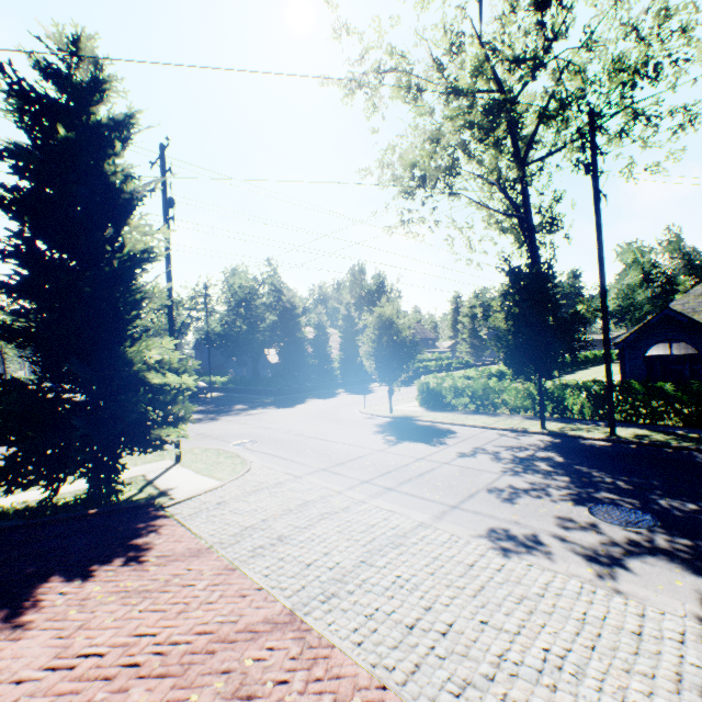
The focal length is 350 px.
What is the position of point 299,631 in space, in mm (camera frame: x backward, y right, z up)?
(-4586, -666, -3662)

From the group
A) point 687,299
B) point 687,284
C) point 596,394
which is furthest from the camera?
point 687,284

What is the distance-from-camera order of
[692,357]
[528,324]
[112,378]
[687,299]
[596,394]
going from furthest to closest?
1. [687,299]
2. [692,357]
3. [596,394]
4. [528,324]
5. [112,378]

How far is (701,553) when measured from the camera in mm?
5742

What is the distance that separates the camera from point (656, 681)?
3604 mm

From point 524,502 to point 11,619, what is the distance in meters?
9.00

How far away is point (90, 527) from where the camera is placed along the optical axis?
753 centimetres

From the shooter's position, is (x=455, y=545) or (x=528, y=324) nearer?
(x=455, y=545)

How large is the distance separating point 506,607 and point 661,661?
5.21 feet

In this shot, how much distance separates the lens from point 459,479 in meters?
9.62

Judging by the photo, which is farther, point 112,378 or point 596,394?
point 596,394

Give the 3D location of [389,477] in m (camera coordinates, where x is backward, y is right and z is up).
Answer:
(-10.07, 1.12, -3.63)

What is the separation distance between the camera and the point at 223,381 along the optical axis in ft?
141

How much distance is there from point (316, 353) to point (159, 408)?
100ft

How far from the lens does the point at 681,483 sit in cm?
856

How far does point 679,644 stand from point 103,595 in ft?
24.6

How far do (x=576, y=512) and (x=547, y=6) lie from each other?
62.0 ft

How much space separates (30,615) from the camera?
4.61 metres

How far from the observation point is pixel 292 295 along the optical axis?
121ft

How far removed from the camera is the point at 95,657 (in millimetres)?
3975

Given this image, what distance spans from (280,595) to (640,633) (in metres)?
4.71

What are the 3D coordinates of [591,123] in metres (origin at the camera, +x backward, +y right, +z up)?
(-11.84, 8.12, 7.67)
